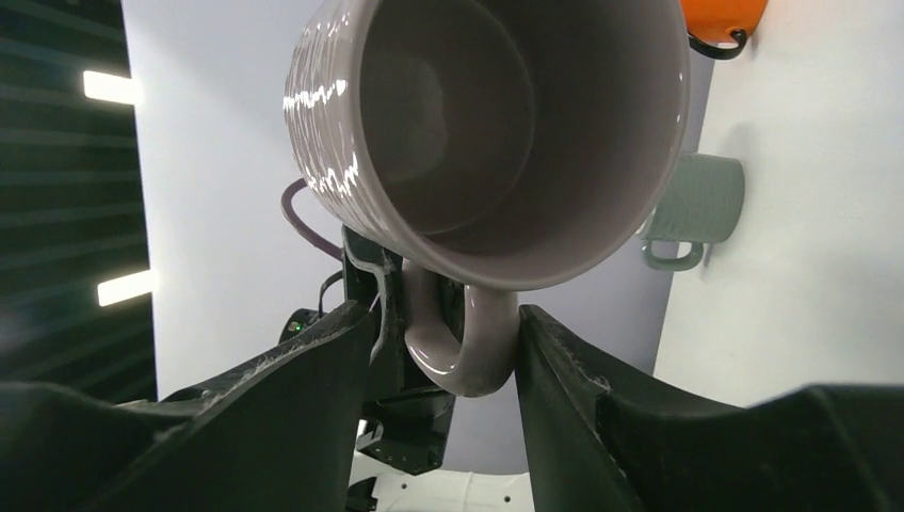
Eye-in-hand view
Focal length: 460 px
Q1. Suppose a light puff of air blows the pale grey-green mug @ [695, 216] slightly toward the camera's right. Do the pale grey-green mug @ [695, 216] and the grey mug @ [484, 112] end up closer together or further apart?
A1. further apart

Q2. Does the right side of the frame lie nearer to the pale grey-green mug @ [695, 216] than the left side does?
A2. yes

